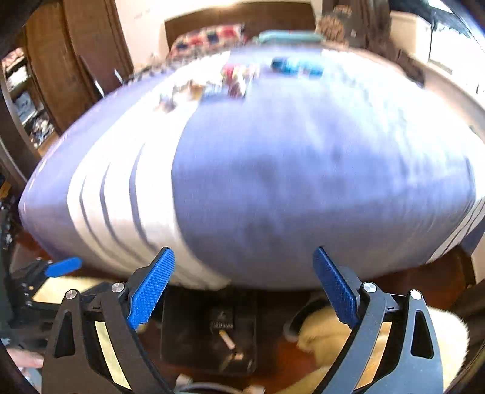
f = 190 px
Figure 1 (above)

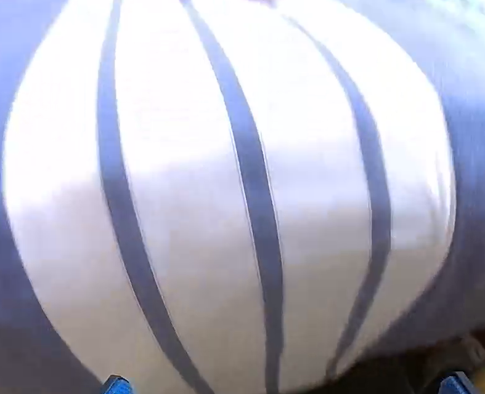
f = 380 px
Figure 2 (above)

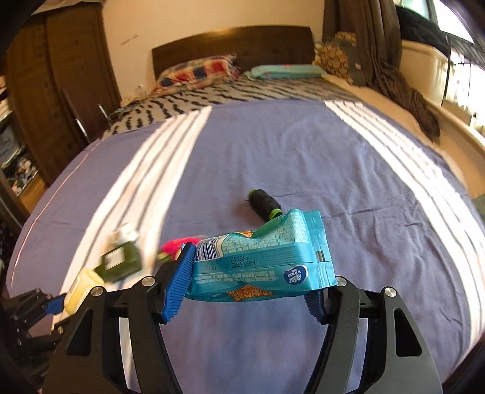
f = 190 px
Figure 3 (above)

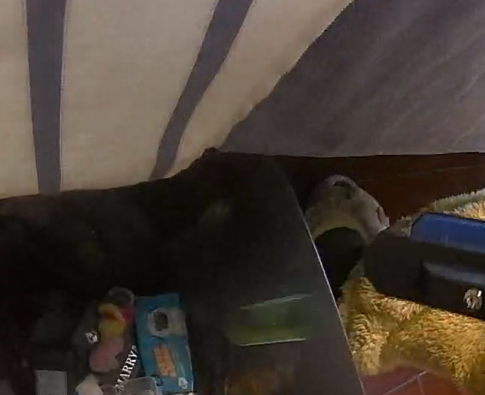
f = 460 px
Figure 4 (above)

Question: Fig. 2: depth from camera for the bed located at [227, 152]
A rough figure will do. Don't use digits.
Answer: Fifteen centimetres.

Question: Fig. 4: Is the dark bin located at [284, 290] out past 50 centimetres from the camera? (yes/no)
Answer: No.

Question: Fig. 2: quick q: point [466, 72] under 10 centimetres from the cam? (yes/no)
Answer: No.

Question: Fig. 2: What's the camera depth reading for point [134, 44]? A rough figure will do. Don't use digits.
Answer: Twenty centimetres.

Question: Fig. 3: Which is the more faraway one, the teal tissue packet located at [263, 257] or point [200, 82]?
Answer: Point [200, 82].

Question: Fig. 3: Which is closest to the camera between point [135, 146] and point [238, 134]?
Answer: Point [238, 134].

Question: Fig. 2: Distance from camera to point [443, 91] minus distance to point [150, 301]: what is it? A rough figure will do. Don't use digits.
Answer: Two centimetres.

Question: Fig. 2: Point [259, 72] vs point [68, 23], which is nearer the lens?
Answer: Point [259, 72].

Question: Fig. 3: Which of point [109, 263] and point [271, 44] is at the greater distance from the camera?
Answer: Point [271, 44].

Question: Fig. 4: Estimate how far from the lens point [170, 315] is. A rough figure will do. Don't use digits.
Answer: Thirty-nine centimetres.

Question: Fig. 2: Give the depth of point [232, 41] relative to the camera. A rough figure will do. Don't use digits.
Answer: Nineteen centimetres.

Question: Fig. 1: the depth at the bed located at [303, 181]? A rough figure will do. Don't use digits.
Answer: Fifteen centimetres.

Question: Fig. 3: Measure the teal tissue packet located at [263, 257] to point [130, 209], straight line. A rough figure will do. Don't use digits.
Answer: Thirty-one centimetres.

